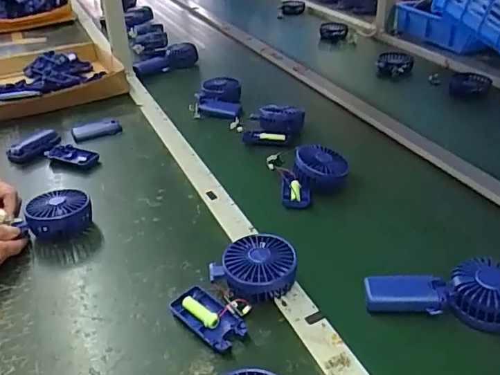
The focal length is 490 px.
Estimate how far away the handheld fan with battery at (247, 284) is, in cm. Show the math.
Opposite edges: (286, 239), (193, 333)
Physical size ≈ 15.6 cm
Size in the image = √((286 - 193)² + (333 - 239)²) = 132 px
Distance = focal length · physical size / size in the image = 490 · 15.6 / 132 = 57.9 cm
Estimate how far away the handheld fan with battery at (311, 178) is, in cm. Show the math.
Opposite edges: (281, 194), (349, 166)
Physical size ≈ 12.1 cm
Size in the image = √((349 - 281)² + (194 - 166)²) = 74 px
Distance = focal length · physical size / size in the image = 490 · 12.1 / 74 = 80.1 cm
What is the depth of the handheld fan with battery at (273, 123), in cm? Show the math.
Opposite edges: (243, 131), (301, 131)
Physical size ≈ 11.2 cm
Size in the image = 301 - 243 = 58 px
Distance = focal length · physical size / size in the image = 490 · 11.2 / 58 = 94.6 cm
